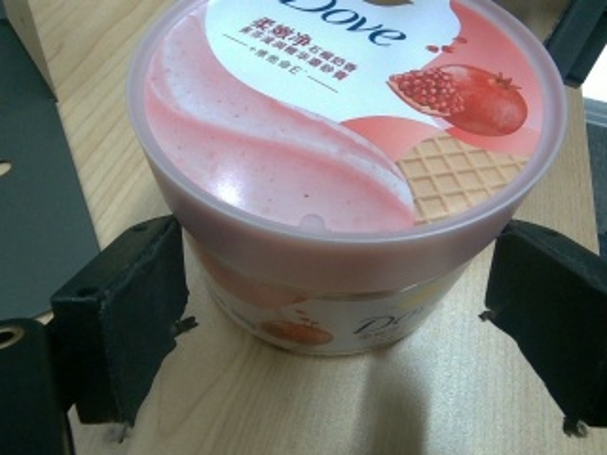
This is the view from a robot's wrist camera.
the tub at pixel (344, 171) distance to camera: 7 centimeters
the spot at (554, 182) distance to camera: 17 centimeters
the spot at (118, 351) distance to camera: 7 centimeters
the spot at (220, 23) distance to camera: 9 centimeters
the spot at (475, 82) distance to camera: 8 centimeters
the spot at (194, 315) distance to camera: 13 centimeters
